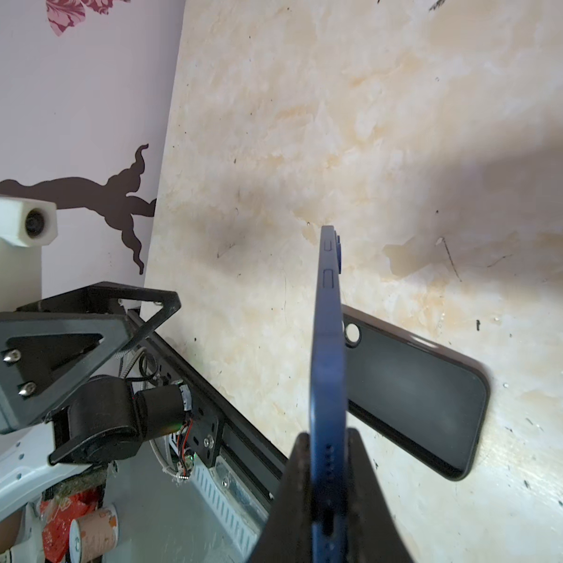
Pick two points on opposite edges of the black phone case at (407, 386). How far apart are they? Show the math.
Actual size ~ 8.2 cm
Edges: (386, 438), (427, 339)
Apparent size = sqrt((427 - 386)**2 + (438 - 339)**2) = 107 px
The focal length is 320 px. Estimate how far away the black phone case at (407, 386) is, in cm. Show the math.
Depth = focal length * actual size / apparent size = 320 * 8.2 / 107 = 24.5 cm
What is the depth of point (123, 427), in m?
0.361
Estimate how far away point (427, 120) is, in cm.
25.3
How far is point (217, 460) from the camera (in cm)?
40.5
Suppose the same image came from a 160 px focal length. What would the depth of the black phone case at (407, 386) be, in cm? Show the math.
Depth = focal length * actual size / apparent size = 160 * 8.2 / 107 = 12.3 cm
